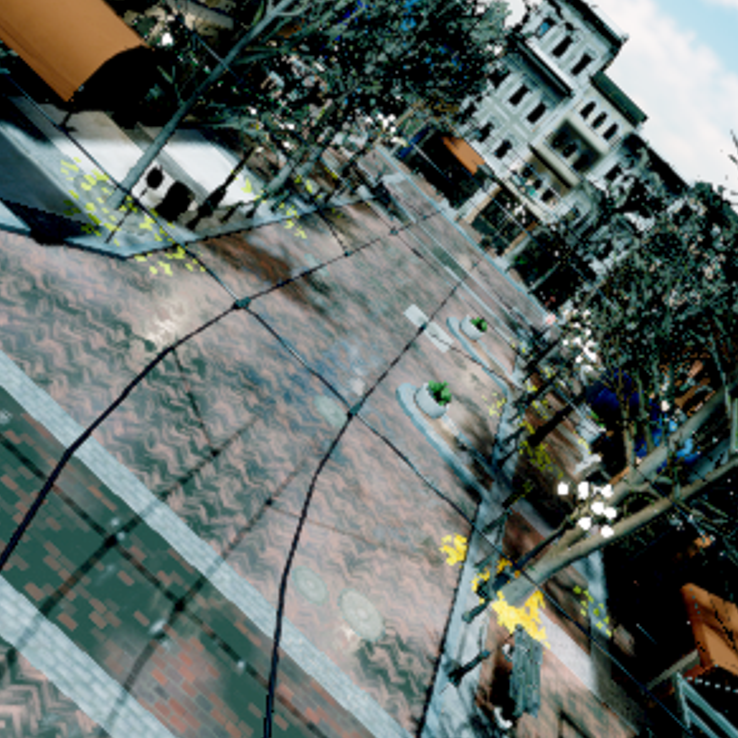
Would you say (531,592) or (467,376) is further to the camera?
(467,376)

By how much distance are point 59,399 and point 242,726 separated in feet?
18.6

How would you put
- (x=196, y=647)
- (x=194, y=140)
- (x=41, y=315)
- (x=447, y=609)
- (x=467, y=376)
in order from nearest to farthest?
1. (x=196, y=647)
2. (x=41, y=315)
3. (x=447, y=609)
4. (x=194, y=140)
5. (x=467, y=376)

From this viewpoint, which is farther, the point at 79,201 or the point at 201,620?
the point at 79,201

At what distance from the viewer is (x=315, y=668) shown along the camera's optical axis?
39.9ft

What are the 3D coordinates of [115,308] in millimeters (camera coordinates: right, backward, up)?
(-4832, -15709, 1135)

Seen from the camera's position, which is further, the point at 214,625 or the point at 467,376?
the point at 467,376

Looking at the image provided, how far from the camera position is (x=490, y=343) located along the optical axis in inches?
1375

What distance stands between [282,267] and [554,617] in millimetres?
12164

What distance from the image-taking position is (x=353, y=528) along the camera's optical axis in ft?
52.2

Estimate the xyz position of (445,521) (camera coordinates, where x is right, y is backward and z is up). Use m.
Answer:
(1.82, -19.03, -3.63)

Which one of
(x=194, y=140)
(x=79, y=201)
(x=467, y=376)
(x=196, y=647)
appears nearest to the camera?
(x=196, y=647)

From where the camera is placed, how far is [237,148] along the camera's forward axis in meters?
28.8

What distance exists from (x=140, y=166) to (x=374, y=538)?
31.0ft

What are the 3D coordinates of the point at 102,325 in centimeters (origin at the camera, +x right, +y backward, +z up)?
(-483, -1495, 76)

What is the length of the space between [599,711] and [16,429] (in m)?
13.3

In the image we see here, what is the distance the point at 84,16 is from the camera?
12800mm

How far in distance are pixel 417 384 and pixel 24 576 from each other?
16.0 m

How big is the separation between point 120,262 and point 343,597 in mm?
8403

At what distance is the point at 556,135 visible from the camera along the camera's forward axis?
2040 inches

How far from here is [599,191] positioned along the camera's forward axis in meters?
49.5

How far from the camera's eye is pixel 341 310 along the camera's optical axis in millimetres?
24562

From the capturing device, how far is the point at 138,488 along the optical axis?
12.4 metres
